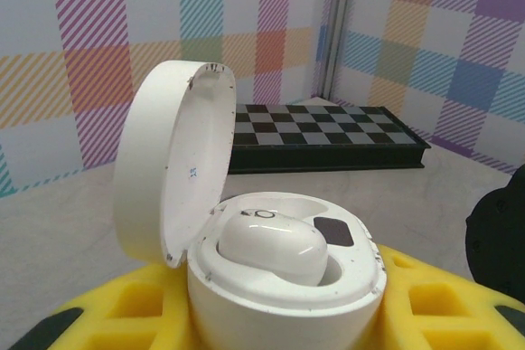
Reading the picture like a line of English text, which of the lid at (161,133) or the small white earbud at (272,241) would you reach first?
the lid
Suppose the picture is shown in a mirror. Does the lid at (161,133) then appear on the left?
no
